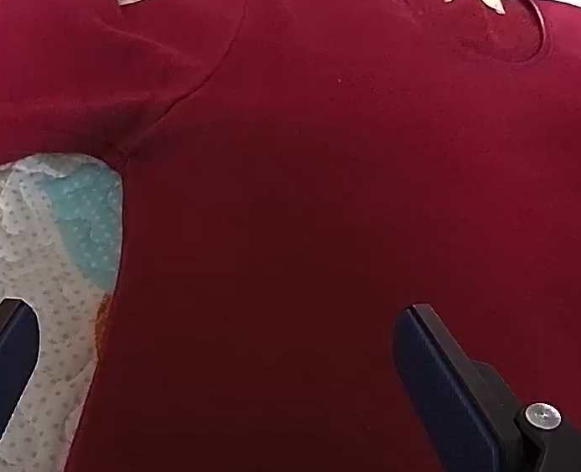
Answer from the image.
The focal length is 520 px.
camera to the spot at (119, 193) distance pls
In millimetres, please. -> 213 mm.
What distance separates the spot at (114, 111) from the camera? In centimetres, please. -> 20.9 cm.
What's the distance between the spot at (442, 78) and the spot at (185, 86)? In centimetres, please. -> 13.5 cm.
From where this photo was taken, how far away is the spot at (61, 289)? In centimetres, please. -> 18.0 cm.
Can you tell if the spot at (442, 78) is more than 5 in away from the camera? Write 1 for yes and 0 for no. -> 1
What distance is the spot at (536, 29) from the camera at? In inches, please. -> 12.2 in.
